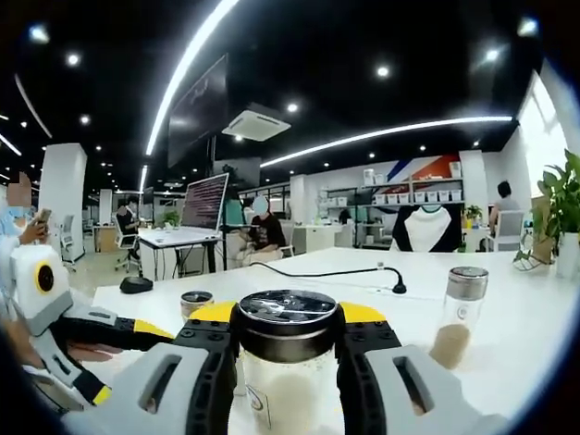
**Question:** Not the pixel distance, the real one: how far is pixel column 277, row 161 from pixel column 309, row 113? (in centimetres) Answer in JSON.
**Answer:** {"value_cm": 215.3}

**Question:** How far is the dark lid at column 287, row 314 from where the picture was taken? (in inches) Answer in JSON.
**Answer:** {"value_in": 3.5}

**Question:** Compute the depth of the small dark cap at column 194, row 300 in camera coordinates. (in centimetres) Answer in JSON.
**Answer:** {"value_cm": 20.1}

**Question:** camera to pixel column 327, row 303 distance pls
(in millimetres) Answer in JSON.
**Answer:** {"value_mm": 102}

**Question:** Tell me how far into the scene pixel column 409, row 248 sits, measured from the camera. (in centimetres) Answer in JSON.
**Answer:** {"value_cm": 97.0}

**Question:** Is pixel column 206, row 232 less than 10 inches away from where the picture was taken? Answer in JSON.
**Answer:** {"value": false}

